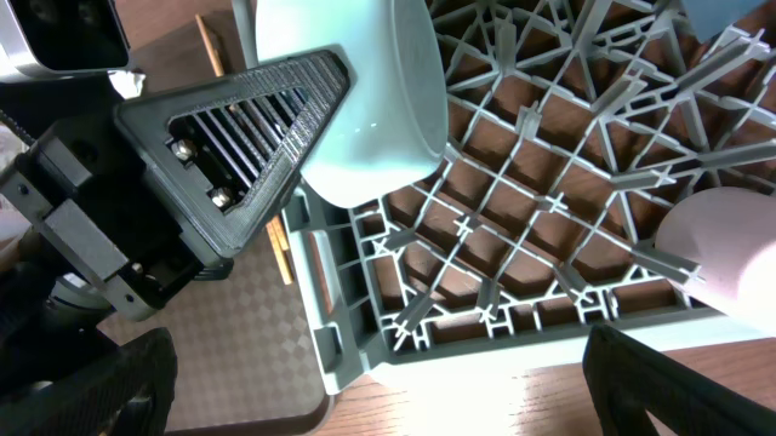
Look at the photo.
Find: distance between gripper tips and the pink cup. 7.9 inches
